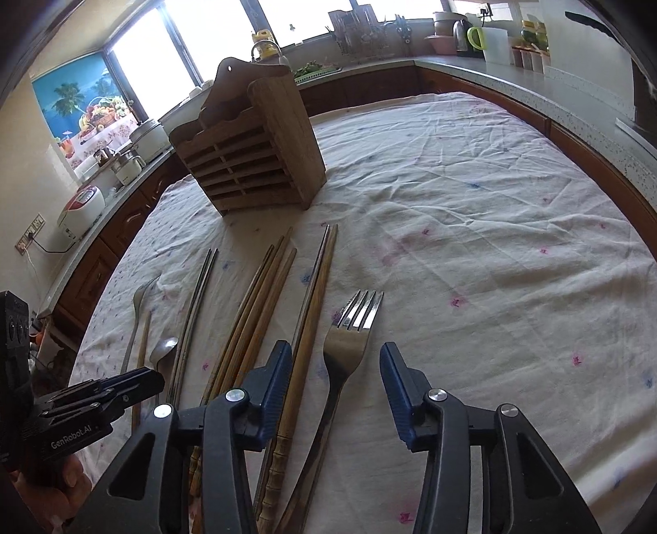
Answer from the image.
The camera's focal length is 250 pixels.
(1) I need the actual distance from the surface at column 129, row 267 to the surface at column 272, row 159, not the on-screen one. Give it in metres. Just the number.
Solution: 0.344
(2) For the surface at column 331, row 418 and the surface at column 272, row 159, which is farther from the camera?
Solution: surface at column 272, row 159
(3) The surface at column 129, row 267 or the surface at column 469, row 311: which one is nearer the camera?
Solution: surface at column 469, row 311
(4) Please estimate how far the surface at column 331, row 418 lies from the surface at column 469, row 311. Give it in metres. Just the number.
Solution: 0.098
